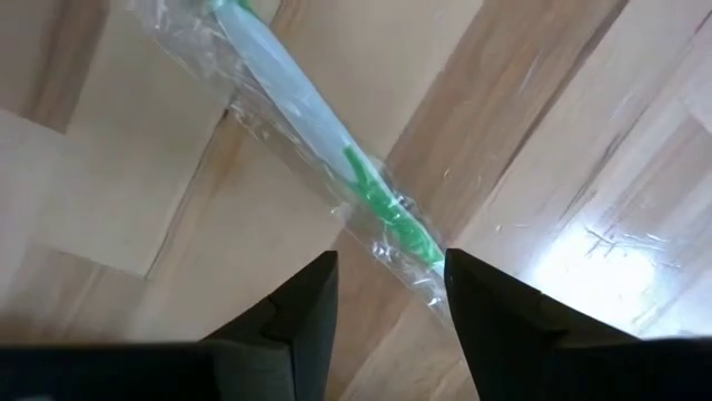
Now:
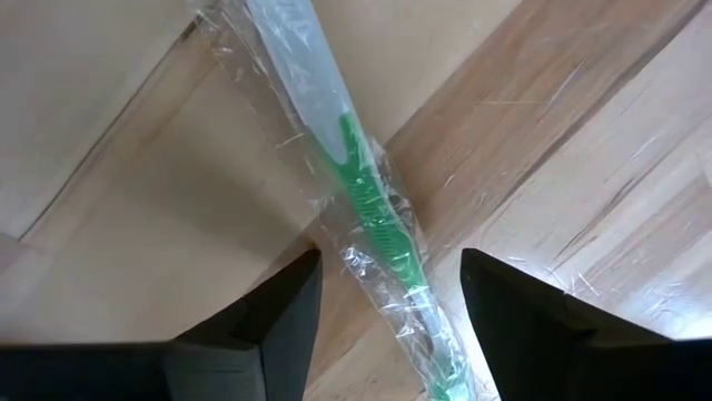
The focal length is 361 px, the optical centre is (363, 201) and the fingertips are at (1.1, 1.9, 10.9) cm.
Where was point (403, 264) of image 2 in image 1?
[421, 248]
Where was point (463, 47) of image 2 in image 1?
[431, 69]
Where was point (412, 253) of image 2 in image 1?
[426, 238]
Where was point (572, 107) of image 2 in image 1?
[542, 87]
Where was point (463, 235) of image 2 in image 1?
[470, 213]
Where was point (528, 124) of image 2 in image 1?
[505, 111]
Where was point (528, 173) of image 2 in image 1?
[516, 151]
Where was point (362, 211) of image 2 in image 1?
[377, 214]
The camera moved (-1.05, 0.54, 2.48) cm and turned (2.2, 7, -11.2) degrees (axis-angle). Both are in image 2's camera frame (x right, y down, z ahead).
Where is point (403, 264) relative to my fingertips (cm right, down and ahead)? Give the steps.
Match in image 1: (421, 248)
Lens distortion: small
With the camera's turn undone = (421, 248) rotated by (-2.2, -7, 11.2) degrees = (365, 268)
Shift in x = 365 - 403 = -38 px
Pixels from centre = 365 - 363 = 2 px
Depth = (focal length * move right - pixels from centre * move ahead) / shift = (361 * (-1.05) - 2 * 2.48) / (-38) = (-379.05 - 4.96) / (-38) = -384.01 / (-38) = 10.1 cm
Right of the camera = (x - centre x) * depth / focal length = (403 - 363) * 10.1 / 361 = 1.1 cm
Down from the camera = (y - centre y) * depth / focal length = (264 - 201) * 10.1 / 361 = 1.8 cm
From the fingertips = (right, down, depth) - fingertips = (1.1, 1.8, 10.1) - (1.1, 1.9, 10.9) = (0.0, -0.1, -0.8) cm
Between the fingers? yes
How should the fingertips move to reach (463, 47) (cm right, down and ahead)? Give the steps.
Match in image 1: (431, 69)
Lens distortion: small
With the camera's turn undone = (431, 69) rotated by (-2.2, -7, 11.2) degrees = (408, 98)
Shift in x = 408 - 463 = -55 px
Pixels from centre = 408 - 363 = 45 px
Depth = (focal length * move right - pixels from centre * move ahead) / shift = (361 * (-1.05) - 45 * 2.48) / (-55) = (-379.05 - 111.6) / (-55) = -490.65 / (-55) = 8.9 cm
Right of the camera = (x - centre x) * depth / focal length = (463 - 363) * 8.9 / 361 = 2.5 cm
Down from the camera = (y - centre y) * depth / focal length = (47 - 201) * 8.9 / 361 = -3.8 cm
From the fingertips = (right, down, depth) - fingertips = (2.5, -3.8, 8.9) - (1.1, 1.9, 10.9) = (1.4, -5.7, -2.0) cm
Between the fingers? no
